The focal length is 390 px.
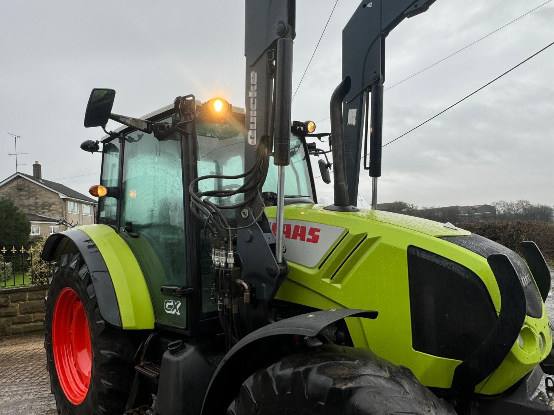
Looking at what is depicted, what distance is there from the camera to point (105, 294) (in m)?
2.67

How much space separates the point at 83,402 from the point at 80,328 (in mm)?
846

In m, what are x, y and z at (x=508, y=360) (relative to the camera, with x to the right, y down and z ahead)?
(0.98, 0.65, 1.65)

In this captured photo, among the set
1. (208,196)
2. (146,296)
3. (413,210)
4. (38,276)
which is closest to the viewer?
(208,196)

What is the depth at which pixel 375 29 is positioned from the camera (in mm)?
3211

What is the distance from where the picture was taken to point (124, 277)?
109 inches

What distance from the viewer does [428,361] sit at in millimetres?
1751

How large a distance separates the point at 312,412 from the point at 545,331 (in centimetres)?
125

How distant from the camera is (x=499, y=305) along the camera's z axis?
1.68 metres

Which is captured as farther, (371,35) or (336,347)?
(371,35)

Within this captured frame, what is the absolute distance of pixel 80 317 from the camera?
3467 millimetres

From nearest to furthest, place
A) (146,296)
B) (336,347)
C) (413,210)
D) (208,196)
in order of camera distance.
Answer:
(336,347)
(208,196)
(146,296)
(413,210)

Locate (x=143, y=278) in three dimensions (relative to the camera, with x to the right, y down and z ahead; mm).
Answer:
(-962, 512, 2812)

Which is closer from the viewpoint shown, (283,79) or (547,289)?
(283,79)

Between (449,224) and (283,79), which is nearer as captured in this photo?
(283,79)

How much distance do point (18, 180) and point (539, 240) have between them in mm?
33455

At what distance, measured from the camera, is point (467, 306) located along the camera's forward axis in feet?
5.64

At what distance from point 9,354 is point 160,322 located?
416cm

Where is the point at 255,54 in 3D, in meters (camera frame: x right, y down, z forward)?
(-0.12, -0.86, 2.19)

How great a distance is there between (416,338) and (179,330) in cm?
146

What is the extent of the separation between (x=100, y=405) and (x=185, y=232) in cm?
134

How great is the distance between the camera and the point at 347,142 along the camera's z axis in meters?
3.35

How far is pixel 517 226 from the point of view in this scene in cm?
1292
